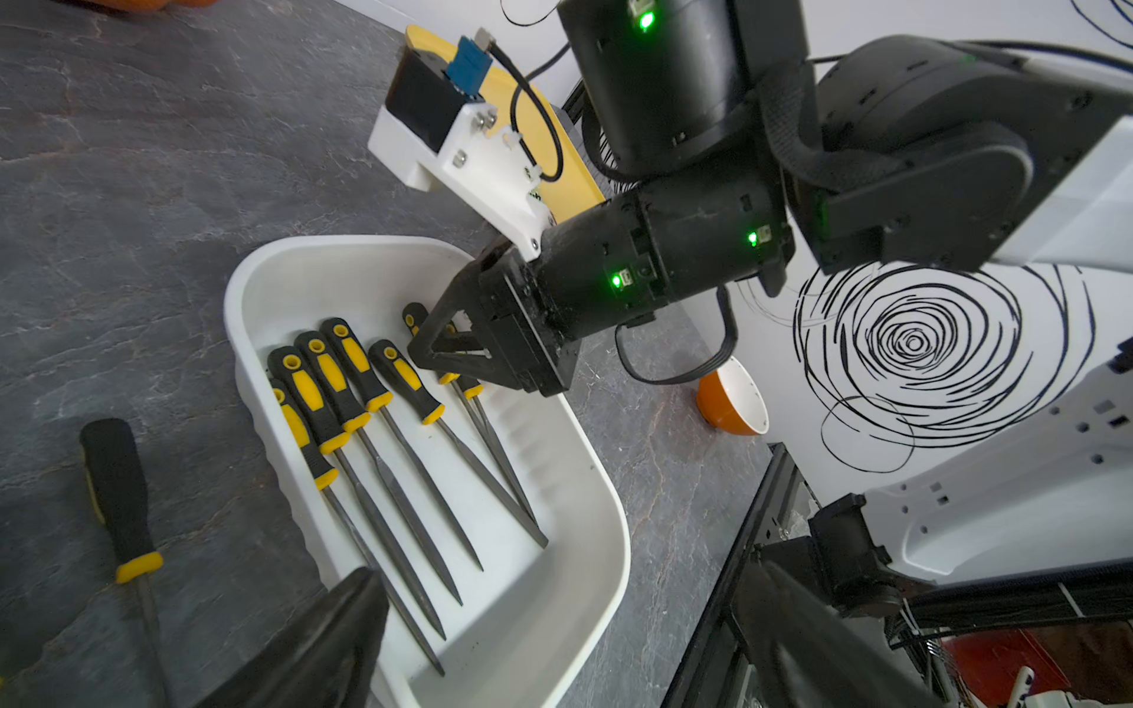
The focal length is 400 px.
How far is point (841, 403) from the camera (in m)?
0.652
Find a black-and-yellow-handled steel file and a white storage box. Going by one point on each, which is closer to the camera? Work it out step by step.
Black-and-yellow-handled steel file: at (288, 367), depth ≈ 21.7 cm
White storage box: at (529, 623), depth ≈ 24.1 cm
Compare the depths: 21.7 < 24.1
Closer: black-and-yellow-handled steel file
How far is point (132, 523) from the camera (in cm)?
15.6
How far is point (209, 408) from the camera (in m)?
0.200
